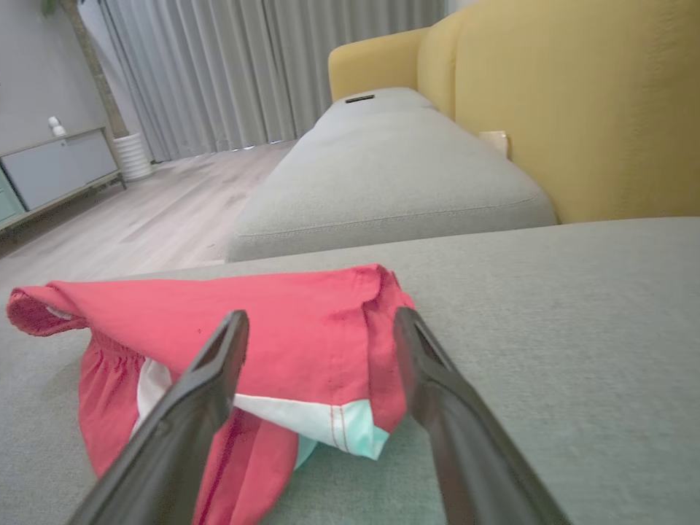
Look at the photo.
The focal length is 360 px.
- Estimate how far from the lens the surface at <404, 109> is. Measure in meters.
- 1.447 m
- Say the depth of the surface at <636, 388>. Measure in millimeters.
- 193 mm
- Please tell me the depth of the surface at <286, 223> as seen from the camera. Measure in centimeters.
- 60.5 cm
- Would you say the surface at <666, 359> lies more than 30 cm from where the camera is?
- No
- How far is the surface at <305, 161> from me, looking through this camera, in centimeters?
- 87.7 cm
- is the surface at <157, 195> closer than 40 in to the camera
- No
